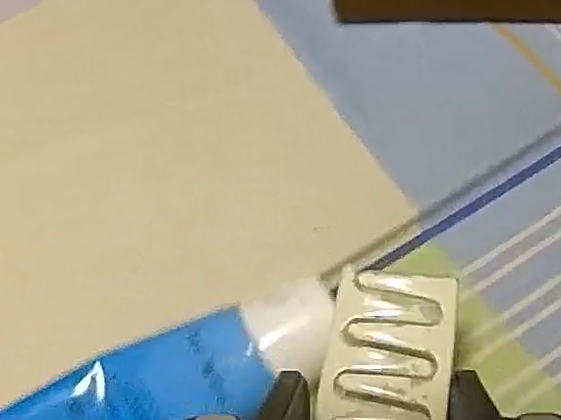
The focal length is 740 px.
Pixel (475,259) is 0 mm above the work surface.
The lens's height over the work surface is 195 mm.
